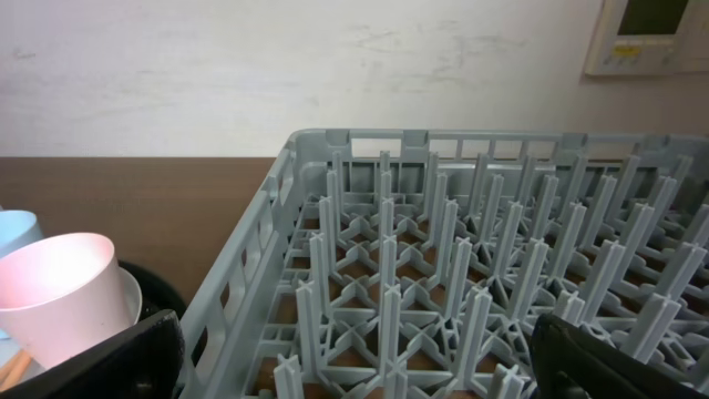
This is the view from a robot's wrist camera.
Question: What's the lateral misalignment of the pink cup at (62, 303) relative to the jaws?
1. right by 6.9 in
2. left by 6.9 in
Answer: 2. left by 6.9 in

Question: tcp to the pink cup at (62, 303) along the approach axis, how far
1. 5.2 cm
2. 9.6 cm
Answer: 2. 9.6 cm

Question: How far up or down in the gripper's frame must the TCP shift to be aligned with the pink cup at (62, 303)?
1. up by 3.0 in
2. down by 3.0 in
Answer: 2. down by 3.0 in

